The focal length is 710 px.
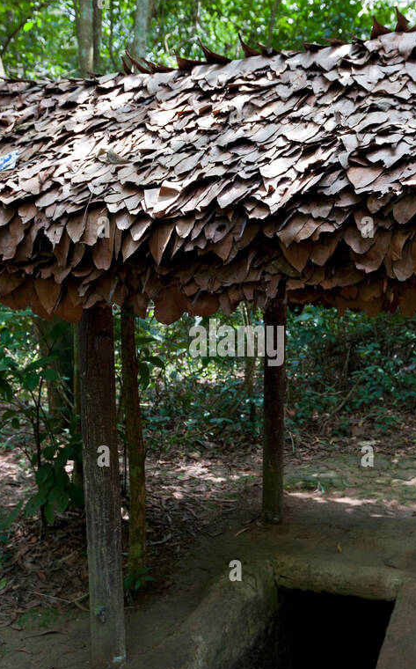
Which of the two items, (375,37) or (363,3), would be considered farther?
(363,3)

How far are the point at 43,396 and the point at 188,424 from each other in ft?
5.86

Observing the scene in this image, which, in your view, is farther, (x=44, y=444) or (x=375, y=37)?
(x=44, y=444)

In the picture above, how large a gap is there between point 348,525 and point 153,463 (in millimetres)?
2657

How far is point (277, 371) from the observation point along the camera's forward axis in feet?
19.6

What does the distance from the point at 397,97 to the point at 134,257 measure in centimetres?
131

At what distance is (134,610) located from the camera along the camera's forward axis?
468 cm

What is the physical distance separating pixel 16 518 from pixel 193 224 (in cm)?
333

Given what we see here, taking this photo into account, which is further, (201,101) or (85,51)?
(85,51)

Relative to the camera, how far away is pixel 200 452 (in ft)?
27.4

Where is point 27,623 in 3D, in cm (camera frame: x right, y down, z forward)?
(-118, 190, 459)

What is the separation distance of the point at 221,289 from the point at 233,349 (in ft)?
19.1

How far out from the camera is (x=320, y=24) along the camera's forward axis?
9518 millimetres

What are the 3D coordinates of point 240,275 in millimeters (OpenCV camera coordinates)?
(134, -238, 2923)

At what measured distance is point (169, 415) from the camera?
29.8ft

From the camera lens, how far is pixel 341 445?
8638 mm

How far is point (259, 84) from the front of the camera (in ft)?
11.6

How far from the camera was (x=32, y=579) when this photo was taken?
5.07 metres

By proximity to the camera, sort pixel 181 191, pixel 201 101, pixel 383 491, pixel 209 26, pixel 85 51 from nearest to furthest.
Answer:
1. pixel 181 191
2. pixel 201 101
3. pixel 85 51
4. pixel 383 491
5. pixel 209 26

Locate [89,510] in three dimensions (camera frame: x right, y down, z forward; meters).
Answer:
(-0.67, 1.00, 4.01)

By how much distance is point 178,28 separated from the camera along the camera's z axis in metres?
10.3

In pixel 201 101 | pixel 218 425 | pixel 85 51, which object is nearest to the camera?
pixel 201 101

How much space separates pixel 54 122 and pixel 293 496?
429 cm
